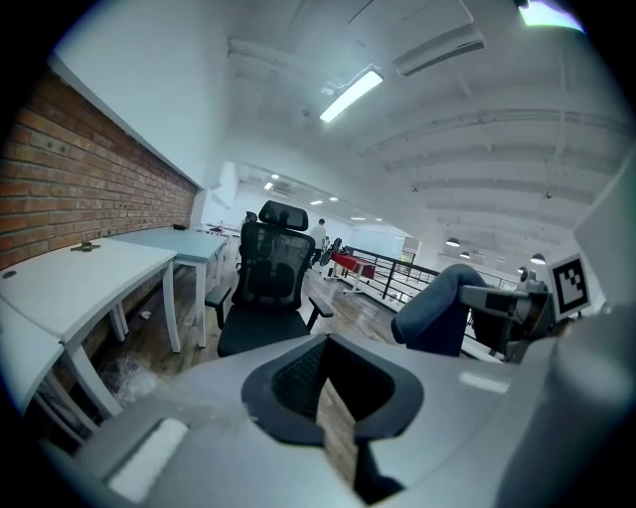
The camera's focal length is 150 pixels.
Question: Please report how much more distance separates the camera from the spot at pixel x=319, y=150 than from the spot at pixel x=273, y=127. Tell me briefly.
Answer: Around 0.56 m, I think.

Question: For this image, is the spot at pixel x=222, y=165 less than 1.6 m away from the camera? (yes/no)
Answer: no

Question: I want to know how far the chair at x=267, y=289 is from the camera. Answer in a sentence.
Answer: The camera is 0.98 m from the chair at x=267, y=289.

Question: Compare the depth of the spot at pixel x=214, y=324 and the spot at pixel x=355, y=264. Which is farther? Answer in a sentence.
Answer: That's the spot at pixel x=355, y=264.

